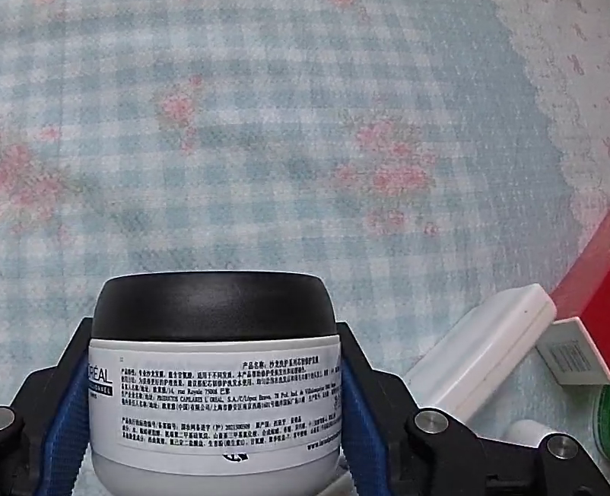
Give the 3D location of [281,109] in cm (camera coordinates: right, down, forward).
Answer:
(-1.0, -6.7, 22.1)

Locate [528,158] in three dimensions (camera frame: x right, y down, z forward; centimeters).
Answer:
(13.3, -4.9, 24.8)

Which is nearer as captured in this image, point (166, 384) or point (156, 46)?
point (166, 384)

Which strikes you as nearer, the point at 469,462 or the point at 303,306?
the point at 469,462

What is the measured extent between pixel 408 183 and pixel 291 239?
2.60 inches

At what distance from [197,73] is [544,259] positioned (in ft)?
0.682

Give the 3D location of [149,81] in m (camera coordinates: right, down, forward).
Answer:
(-0.075, -0.083, 0.212)

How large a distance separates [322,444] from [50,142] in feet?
0.600

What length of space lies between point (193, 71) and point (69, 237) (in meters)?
0.102

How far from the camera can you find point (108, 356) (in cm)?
8.7

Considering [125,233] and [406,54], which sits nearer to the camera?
[125,233]

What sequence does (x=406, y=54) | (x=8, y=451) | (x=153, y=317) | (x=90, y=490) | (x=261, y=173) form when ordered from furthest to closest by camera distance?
(x=406, y=54), (x=261, y=173), (x=90, y=490), (x=153, y=317), (x=8, y=451)

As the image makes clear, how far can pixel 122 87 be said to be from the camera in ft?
0.681

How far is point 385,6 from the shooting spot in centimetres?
25.6

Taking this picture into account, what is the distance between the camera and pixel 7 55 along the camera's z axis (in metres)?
0.199

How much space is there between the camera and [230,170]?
208 millimetres

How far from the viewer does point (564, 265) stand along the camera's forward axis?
9.30 inches

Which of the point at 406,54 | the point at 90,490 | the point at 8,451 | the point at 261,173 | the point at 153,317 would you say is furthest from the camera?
the point at 406,54

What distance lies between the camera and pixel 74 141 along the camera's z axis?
0.196 meters

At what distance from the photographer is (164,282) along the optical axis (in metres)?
0.093

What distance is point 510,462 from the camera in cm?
7.6

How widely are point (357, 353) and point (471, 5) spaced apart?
268mm
